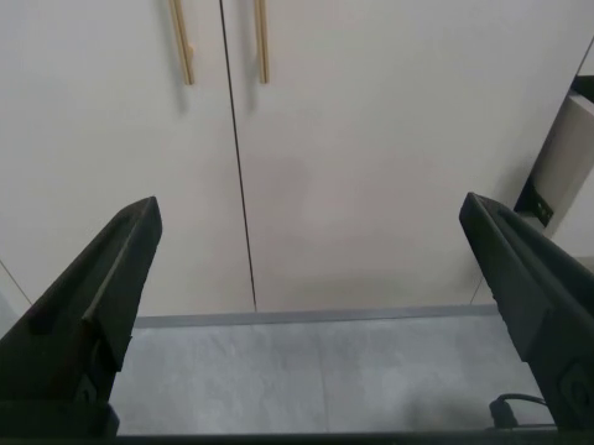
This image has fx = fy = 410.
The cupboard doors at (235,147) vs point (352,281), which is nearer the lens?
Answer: The cupboard doors at (235,147) is closest.
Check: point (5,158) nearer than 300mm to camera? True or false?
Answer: false
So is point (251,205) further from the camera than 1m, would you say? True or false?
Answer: false
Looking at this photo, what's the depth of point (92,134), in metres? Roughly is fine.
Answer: Close to 0.48m.
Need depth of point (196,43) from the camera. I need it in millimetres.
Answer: It's 427mm away.
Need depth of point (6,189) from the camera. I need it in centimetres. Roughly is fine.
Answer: The depth is 52cm.
